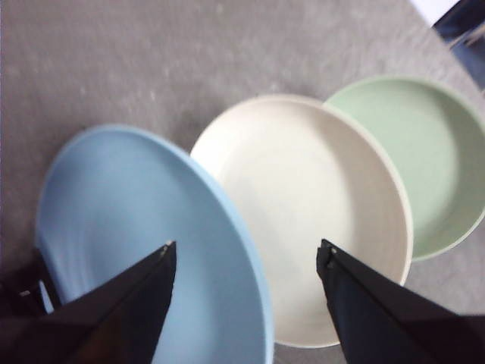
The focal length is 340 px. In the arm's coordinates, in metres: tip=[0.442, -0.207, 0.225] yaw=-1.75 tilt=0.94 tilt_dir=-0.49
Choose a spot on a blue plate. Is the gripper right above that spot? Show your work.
Blue plate: at (129, 220)
Spot straight below the gripper: (189, 297)
Offset right in the image ≈ -0.040 m
Offset up in the image ≈ 0.050 m
Image right, in the arm's axes = (cos(yaw), sin(yaw)) = (cos(-1.75), sin(-1.75)) = (-0.178, -0.984)
Image up, in the arm's axes = (-sin(yaw), cos(yaw)) = (0.984, -0.178)
Move = offset right × image right + offset up × image up = -0.040 × (-0.178, -0.984) + 0.050 × (0.984, -0.178) = (0.056, 0.030) m
Goal = tip + move = (0.442, -0.207) + (0.056, 0.030) = (0.498, -0.177) m
Distance to move = √(0.056² + 0.030²) = 0.064 m
Lined up (within 0.02 m)? 0.064 ≥ 0.02, so no
